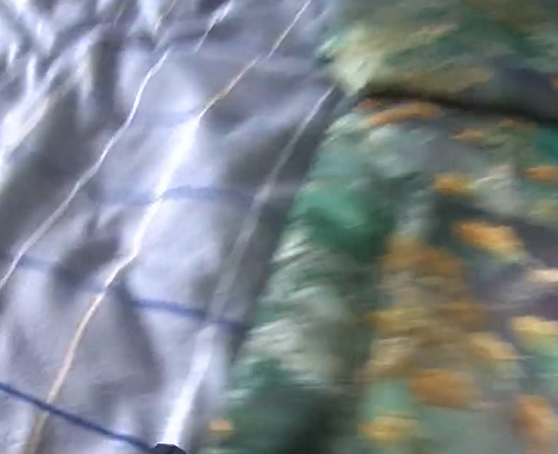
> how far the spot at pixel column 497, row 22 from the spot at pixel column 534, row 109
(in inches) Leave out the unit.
3.6
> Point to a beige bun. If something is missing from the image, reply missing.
missing
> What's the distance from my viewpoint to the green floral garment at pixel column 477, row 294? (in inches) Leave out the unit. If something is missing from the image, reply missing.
7.0
